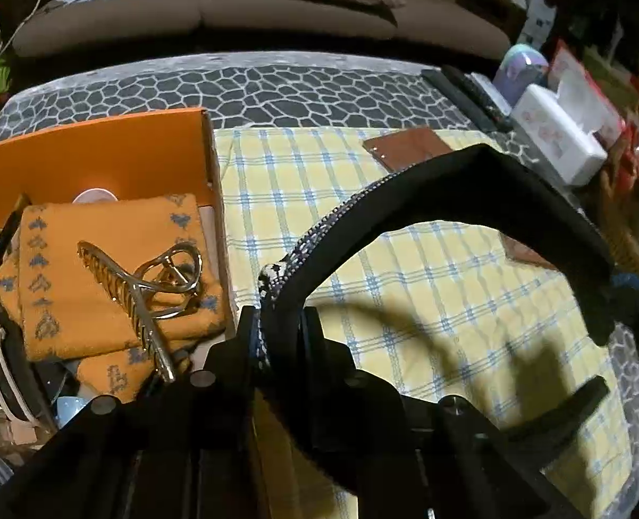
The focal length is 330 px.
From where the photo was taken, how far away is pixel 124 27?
1.894ft

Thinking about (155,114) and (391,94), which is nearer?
(155,114)

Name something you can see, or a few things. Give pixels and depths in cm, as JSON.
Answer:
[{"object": "orange cardboard box", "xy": [80, 157], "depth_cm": 17.5}, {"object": "orange patterned fabric pouch", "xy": [91, 324], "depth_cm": 12.6}, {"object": "gold metal hair clip", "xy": [143, 295], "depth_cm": 15.1}, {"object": "yellow-and-blue checked cloth", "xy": [412, 274], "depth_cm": 26.6}]

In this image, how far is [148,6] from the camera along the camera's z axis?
0.571 metres

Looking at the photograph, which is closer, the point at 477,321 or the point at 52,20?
the point at 477,321

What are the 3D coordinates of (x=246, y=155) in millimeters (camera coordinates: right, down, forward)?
(-69, -100, 296)

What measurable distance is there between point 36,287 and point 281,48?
36.01 inches

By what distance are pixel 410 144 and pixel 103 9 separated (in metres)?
0.861

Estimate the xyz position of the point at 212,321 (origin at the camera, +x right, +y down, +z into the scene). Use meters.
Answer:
(-0.060, 0.036, 0.176)

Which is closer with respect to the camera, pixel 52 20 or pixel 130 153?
pixel 130 153

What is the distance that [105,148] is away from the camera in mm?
177

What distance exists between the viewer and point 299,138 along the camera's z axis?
1.055 feet

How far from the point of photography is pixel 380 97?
1.348 feet

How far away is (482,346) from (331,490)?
0.162 metres

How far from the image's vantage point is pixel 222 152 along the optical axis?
0.949ft

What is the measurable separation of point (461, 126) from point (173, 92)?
1.310ft

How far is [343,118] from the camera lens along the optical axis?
0.363 metres

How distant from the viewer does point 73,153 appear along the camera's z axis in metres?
0.169
